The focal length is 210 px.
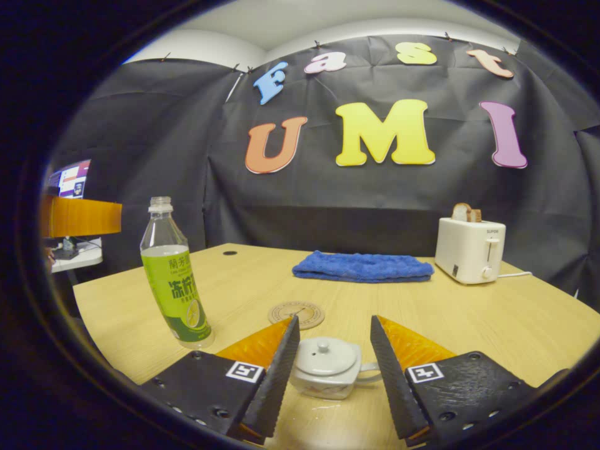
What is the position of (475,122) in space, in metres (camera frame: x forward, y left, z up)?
(0.390, -0.554, 0.406)

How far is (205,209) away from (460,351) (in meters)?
1.063

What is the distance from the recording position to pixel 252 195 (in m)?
0.820

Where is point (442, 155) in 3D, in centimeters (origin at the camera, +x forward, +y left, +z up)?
(48.0, -43.6, 25.9)

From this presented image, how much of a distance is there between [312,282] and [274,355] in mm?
352

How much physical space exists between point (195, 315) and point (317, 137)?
0.741 meters

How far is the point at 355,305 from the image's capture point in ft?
1.015

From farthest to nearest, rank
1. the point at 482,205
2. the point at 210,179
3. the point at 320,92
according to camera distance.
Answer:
the point at 210,179 > the point at 320,92 > the point at 482,205

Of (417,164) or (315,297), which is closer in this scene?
(315,297)

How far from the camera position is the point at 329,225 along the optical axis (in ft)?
2.229

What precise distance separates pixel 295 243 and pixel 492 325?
0.666 m

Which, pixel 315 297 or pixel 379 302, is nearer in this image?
pixel 379 302

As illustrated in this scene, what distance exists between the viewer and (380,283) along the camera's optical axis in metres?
0.402

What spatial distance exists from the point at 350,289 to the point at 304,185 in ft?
1.535

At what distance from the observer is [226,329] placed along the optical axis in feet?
0.797

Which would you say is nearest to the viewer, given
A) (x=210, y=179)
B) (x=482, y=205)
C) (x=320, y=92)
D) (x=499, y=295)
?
(x=499, y=295)

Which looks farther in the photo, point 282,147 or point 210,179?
point 210,179

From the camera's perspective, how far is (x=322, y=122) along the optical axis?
0.703 meters

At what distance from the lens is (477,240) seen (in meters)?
0.290

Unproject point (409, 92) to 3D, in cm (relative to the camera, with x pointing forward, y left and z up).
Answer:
(52.3, -37.7, 58.4)

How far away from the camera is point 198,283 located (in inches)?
16.39

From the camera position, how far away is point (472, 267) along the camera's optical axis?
0.972 ft

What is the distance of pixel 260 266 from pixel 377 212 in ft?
1.319
